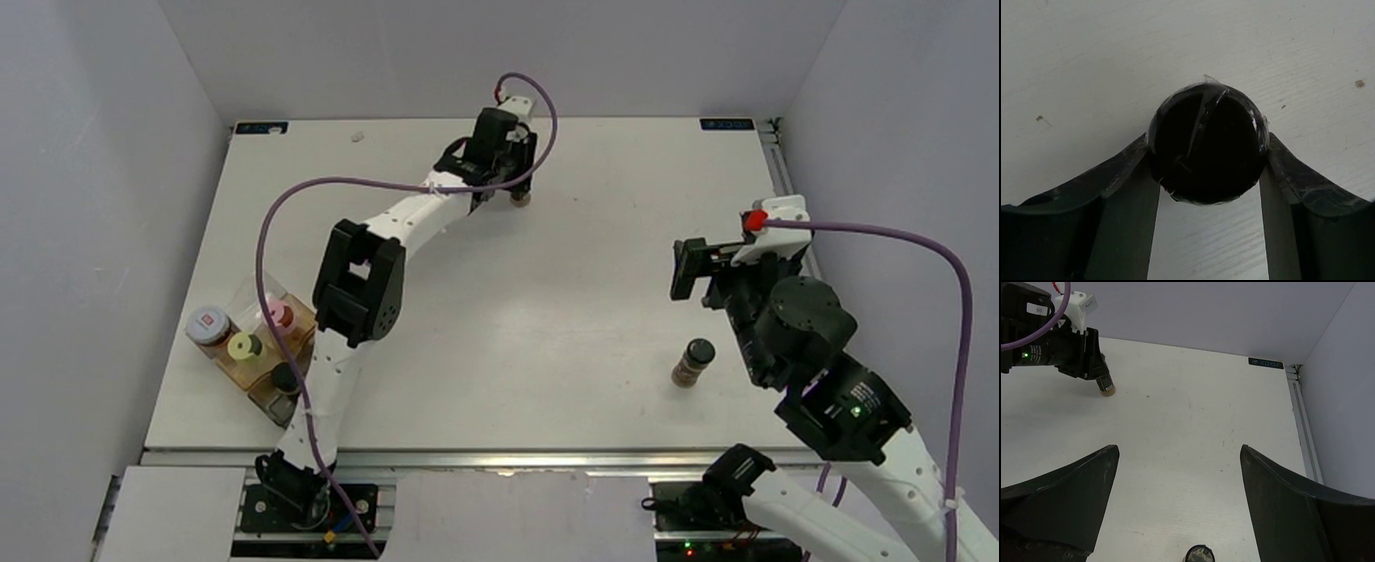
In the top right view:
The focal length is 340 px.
- Would a 0.06 m slot accommodate the round black cap at pixel (1206, 143) widthwise? Answer yes or no.
- Yes
